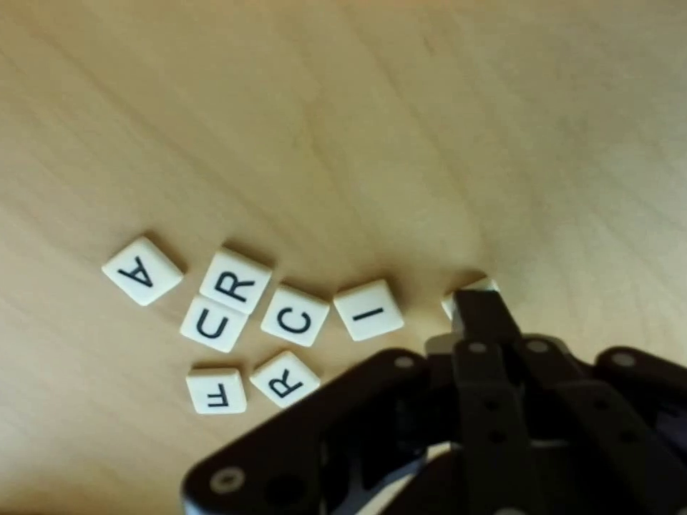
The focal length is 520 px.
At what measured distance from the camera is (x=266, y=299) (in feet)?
0.591

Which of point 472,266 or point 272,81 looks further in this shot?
point 472,266

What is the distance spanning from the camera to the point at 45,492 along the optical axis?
9.32 inches

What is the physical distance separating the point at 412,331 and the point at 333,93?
3.32 inches

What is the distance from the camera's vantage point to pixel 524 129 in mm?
146

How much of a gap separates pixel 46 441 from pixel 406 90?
19.7 centimetres

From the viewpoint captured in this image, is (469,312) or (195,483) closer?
(195,483)

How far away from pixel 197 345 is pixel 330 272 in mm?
58

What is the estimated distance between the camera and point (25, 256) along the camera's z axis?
0.180 metres

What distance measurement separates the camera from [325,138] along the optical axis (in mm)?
152

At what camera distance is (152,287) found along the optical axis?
0.579ft

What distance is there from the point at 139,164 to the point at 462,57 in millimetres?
98

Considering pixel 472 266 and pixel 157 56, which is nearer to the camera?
pixel 157 56

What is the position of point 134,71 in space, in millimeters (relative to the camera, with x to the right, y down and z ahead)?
(-56, -51, 148)

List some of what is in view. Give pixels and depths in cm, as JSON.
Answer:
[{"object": "tile", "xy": [484, 285], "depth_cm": 16.8}]

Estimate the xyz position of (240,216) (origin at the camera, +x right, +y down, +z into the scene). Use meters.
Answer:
(-0.032, -0.013, 0.166)

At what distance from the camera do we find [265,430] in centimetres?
9.9

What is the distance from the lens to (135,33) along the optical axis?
5.64 inches
